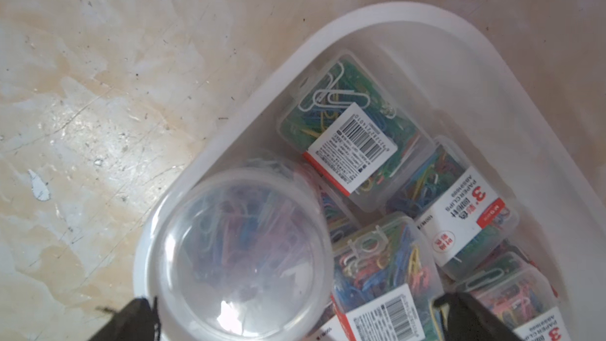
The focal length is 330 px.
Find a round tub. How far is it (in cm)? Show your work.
Pixel: (242, 254)
Opposite edges: (185, 331), (311, 195)
Size in pixels = sqrt((311 - 185)^2 + (331 - 195)^2) = 185 px
Physical size: about 6.0 cm
Distance from the camera = focal length * physical size / size in pixels = 330 * 6.0 / 185 = 10.7 cm
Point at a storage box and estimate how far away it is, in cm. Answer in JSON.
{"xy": [486, 85], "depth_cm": 13.4}
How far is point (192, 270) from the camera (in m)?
0.111
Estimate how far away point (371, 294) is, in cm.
15.9
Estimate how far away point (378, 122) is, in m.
0.163
